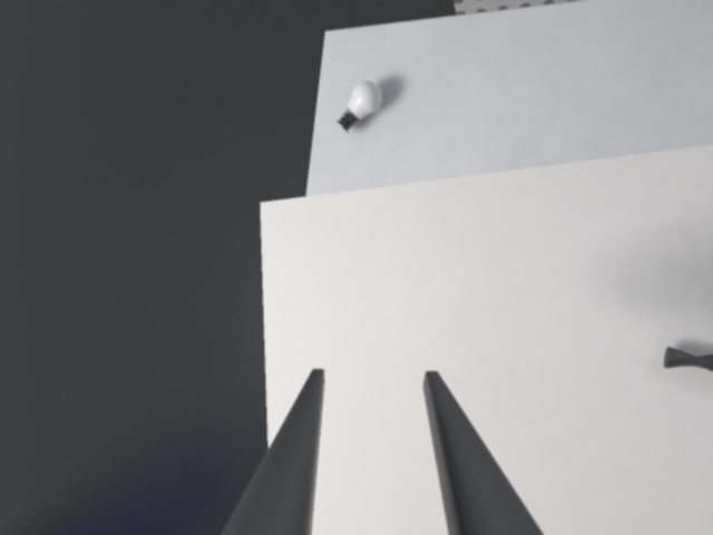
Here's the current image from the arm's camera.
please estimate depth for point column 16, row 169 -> Roughly 144.4 cm.
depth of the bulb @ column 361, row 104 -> 23.2 cm.
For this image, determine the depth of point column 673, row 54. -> The depth is 18.7 cm.
